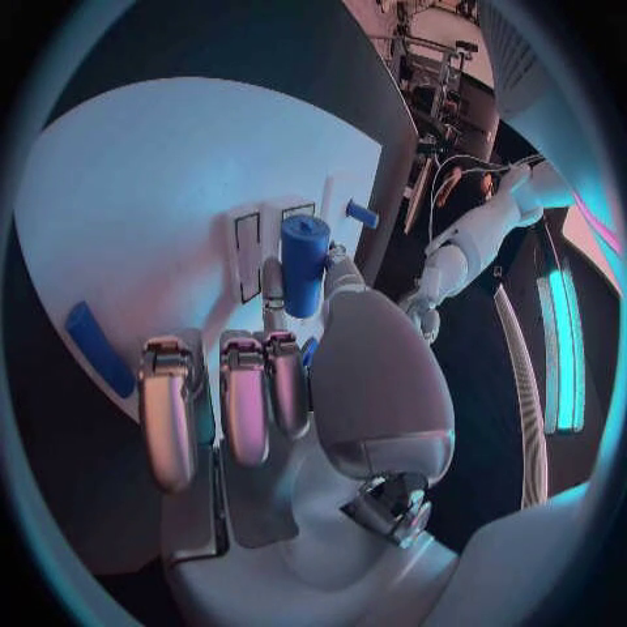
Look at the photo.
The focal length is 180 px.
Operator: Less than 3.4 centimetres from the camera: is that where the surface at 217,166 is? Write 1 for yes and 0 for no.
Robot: 0
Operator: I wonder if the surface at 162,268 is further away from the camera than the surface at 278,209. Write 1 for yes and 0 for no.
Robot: 0
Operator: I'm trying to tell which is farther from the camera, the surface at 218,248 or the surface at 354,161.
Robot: The surface at 354,161.
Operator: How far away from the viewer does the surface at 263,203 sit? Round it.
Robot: 12 centimetres.
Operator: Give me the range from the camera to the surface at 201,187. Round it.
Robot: 8 centimetres.
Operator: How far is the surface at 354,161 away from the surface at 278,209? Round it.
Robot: 15 centimetres.
